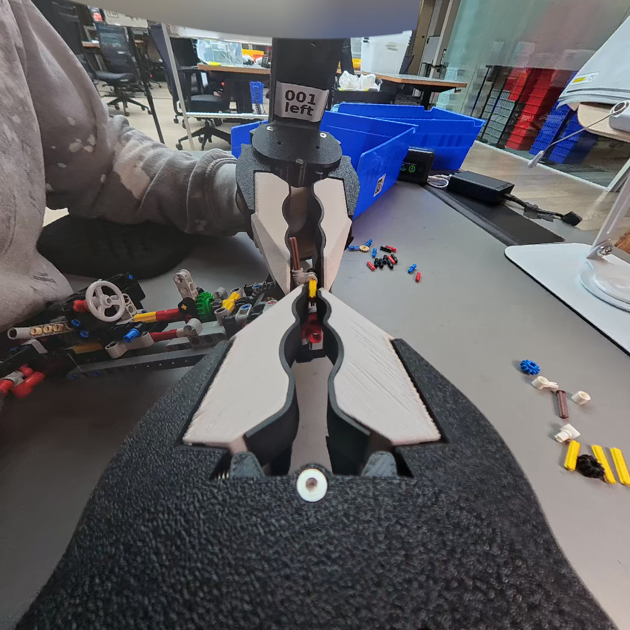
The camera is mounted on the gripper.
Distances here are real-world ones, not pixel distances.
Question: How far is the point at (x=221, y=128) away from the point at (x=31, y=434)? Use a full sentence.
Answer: The vector from the point at (x=221, y=128) to the point at (x=31, y=434) has a length of 158.8 inches.

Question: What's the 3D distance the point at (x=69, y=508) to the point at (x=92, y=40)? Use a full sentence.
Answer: Measured in 3D, the distance from the point at (x=69, y=508) to the point at (x=92, y=40) is 242.4 inches.

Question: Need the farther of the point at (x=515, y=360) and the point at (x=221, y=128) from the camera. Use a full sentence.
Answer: Of the point at (x=515, y=360) and the point at (x=221, y=128), the more distant from the viewpoint is the point at (x=221, y=128).

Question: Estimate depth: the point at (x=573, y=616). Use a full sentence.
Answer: The camera is separated from the point at (x=573, y=616) by 1.6 inches.

